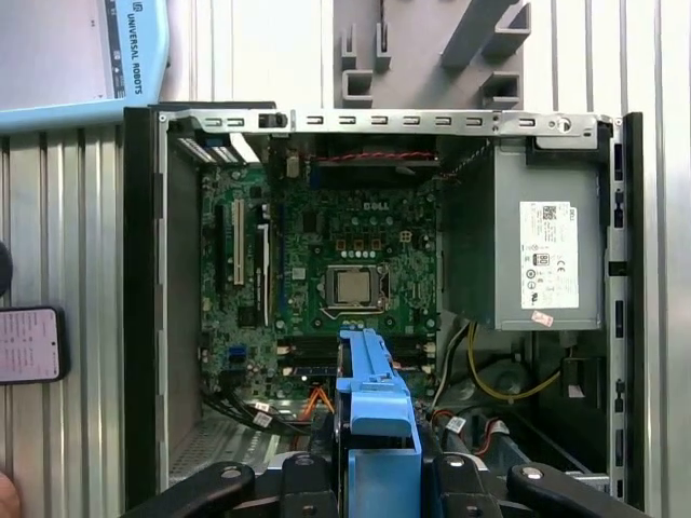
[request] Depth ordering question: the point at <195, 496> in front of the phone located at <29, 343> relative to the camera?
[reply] yes
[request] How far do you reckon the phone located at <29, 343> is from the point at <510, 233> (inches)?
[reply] 18.8 inches
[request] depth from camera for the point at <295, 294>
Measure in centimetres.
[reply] 44.3 centimetres
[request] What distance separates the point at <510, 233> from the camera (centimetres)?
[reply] 30.9 centimetres
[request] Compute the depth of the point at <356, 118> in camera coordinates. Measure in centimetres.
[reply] 29.0 centimetres
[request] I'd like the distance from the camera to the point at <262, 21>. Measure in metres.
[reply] 0.458 metres
